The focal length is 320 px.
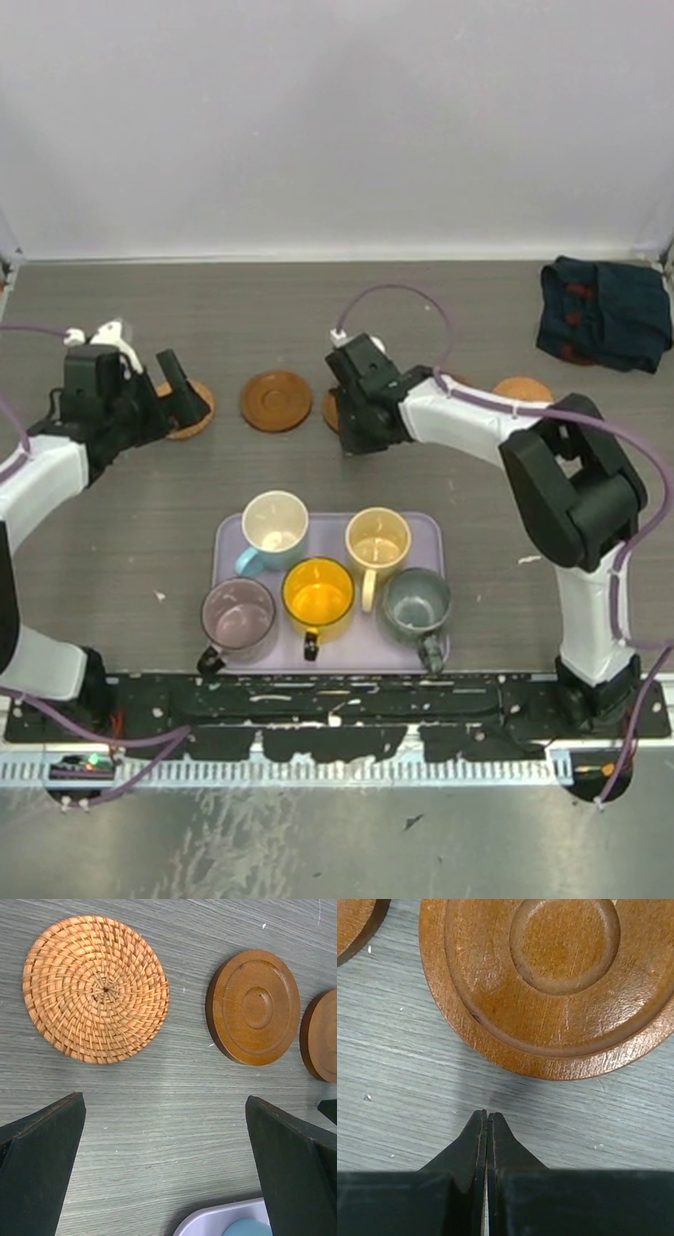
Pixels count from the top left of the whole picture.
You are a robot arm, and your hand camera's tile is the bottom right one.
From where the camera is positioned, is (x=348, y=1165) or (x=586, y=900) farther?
(x=348, y=1165)

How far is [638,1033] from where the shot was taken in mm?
128

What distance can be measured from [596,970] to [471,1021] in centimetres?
5.2

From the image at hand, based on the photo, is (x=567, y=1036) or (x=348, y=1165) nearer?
(x=567, y=1036)

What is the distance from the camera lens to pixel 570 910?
12.0 cm

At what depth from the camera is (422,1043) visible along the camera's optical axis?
149 mm

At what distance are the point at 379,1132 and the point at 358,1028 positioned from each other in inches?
2.20

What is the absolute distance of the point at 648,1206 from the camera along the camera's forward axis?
0.103 ft

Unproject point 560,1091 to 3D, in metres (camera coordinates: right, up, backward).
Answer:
(0.025, -0.011, -0.150)

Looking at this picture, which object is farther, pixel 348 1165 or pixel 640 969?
pixel 348 1165

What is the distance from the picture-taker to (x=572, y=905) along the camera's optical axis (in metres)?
0.12

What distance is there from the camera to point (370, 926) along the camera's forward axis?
0.13 metres

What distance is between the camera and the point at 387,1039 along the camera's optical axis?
150 mm

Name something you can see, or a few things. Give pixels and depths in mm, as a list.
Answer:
- wooden coaster [570, 970]: 126 mm

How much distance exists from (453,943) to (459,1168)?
3.40 inches

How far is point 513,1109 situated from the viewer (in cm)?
15.5

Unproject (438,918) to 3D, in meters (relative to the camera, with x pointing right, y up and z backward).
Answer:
(-0.025, 0.056, -0.122)
